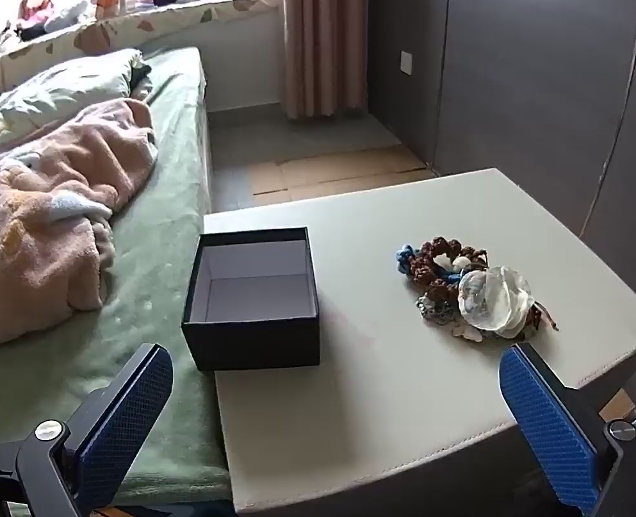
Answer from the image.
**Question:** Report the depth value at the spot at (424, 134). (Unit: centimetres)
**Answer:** 147.3 centimetres.

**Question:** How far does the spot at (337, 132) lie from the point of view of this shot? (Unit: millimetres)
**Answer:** 1798 millimetres.

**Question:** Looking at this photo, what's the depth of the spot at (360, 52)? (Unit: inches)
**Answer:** 67.3 inches.

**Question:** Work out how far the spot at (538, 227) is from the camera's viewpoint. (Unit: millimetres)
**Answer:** 450 millimetres.

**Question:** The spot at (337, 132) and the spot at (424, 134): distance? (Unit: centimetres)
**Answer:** 47.8 centimetres.

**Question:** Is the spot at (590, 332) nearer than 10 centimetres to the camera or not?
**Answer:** No.

